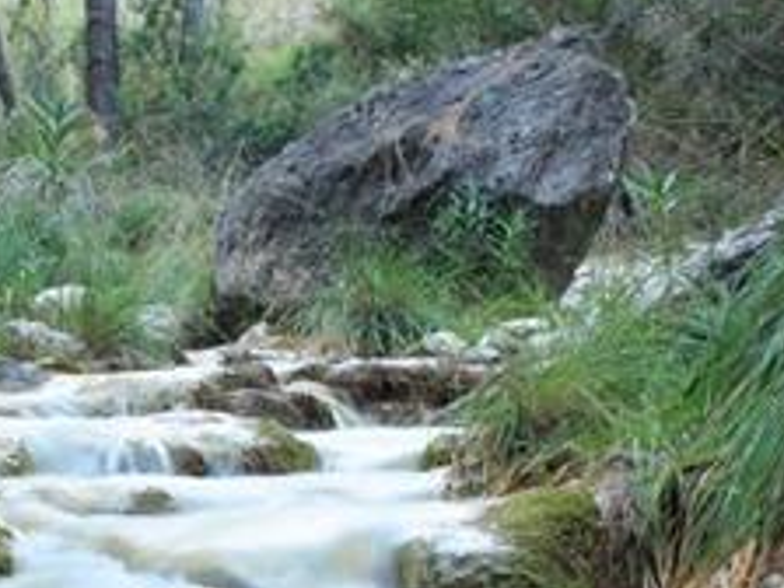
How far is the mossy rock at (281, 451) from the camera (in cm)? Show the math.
Opposite edges: (240, 454), (319, 454)
Physical size ≈ 27.6 cm
Size in the image = 319 - 240 = 79 px
Focal length ≈ 1850 px
Distance from the camera = focal length · physical size / size in the image = 1850 · 27.6 / 79 = 646.3 cm
